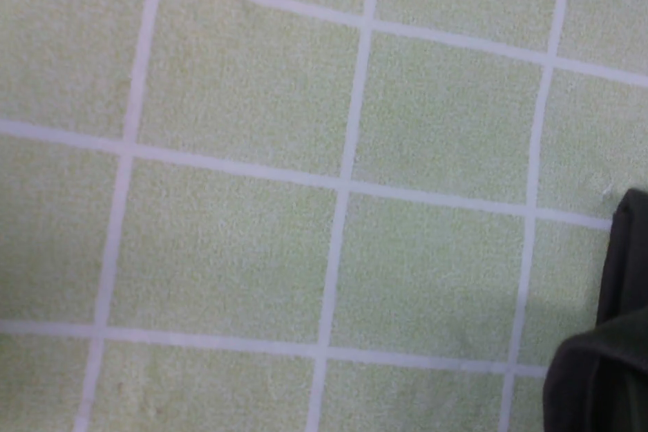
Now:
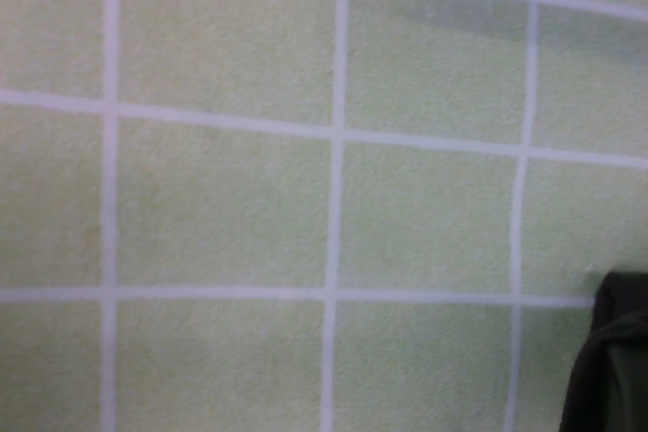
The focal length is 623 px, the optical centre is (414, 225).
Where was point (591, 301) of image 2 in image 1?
[608, 222]
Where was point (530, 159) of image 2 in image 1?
[555, 69]
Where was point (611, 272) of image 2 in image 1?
[631, 190]
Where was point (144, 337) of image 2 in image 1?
[157, 202]
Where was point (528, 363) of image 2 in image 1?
[539, 277]
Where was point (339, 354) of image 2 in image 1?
[349, 244]
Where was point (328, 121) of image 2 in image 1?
[359, 11]
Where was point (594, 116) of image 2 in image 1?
[623, 35]
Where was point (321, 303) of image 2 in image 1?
[334, 192]
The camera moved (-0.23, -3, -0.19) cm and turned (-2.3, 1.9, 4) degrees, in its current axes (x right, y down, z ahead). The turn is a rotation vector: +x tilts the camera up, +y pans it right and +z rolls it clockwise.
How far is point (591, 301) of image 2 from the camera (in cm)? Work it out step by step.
Match in image 1: (608, 222)
Lens distortion: small
With the camera's turn undone = (608, 222) rotated by (2.3, -1.9, -4) degrees = (584, 184)
Disparity in y = 184 − 301 = -117 px
Pixels from centre = 184 − 225 = -41 px
Depth = (focal length × move down − pixels from centre × move ahead) / disparity = (623 × (-3) − (-41) × (-0.19)) / (-117) = (-1869 − 7.79) / (-117) = -1876.79 / (-117) = 16.0 cm
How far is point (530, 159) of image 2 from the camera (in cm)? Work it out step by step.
Match in image 1: (555, 69)
Lens distortion: small
With the camera's turn undone = (555, 69) rotated by (2.3, -1.9, -4) degrees = (523, 34)
Disparity in y = 34 − 159 = -125 px
Pixels from centre = 34 − 225 = -191 px
Depth = (focal length × move down − pixels from centre × move ahead) / disparity = (623 × (-3) − (-191) × (-0.19)) / (-125) = (-1869 − 36.29) / (-125) = -1905.29 / (-125) = 15.2 cm
